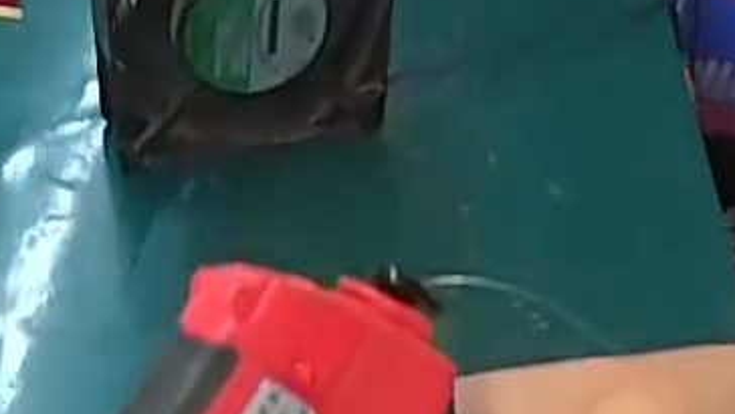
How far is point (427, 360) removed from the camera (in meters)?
0.24

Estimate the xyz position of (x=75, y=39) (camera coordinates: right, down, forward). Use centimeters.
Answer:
(-13.8, -7.9, 58.8)

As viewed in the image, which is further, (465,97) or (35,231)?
(465,97)

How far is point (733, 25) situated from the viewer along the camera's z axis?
4.761ft

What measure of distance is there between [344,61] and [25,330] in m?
0.18

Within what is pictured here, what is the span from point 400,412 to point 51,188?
0.32 metres

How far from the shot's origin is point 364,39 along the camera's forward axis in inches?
20.99

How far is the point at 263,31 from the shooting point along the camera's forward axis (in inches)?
20.01

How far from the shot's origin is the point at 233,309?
22.1 centimetres

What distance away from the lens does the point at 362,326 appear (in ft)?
0.76

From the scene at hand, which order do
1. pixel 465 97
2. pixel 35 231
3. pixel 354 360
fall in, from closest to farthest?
pixel 354 360
pixel 35 231
pixel 465 97

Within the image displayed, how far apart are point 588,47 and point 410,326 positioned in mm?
403

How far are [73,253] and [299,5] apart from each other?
5.27 inches

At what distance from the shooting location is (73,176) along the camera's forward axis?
52.0 cm

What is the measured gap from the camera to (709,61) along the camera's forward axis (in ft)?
4.79

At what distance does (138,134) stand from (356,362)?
12.63 inches

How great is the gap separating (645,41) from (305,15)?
19.6 cm

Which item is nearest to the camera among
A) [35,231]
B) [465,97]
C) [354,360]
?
[354,360]

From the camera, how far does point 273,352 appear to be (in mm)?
224

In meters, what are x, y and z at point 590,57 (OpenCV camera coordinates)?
(0.105, -0.071, 0.606)

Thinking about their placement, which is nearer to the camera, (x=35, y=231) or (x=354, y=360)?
(x=354, y=360)

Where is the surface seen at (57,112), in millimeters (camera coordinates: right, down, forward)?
(-140, -43, 560)
